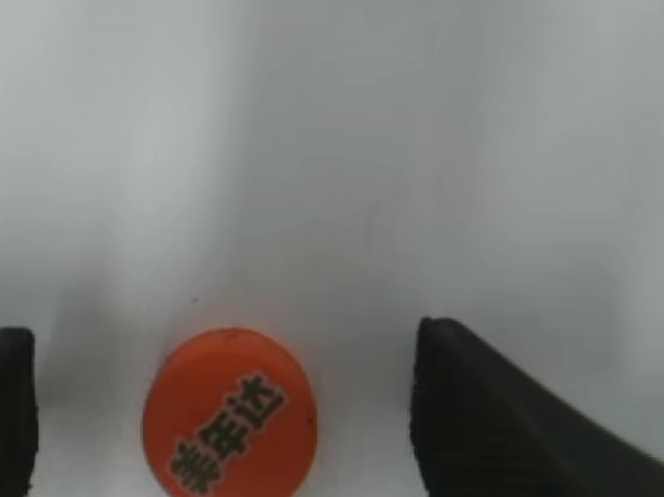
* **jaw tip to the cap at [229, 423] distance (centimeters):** 1.3
